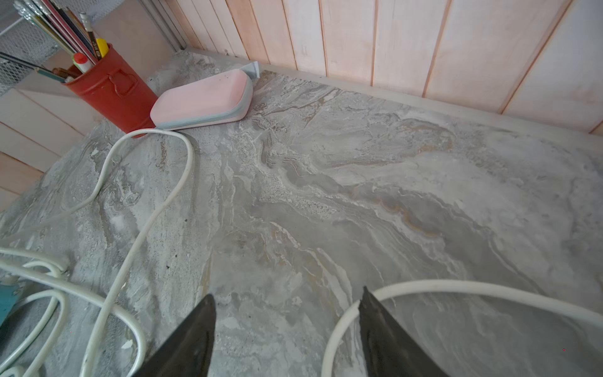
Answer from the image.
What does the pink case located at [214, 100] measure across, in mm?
Probably around 72 mm.
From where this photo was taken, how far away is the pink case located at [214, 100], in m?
0.306 m from the camera.
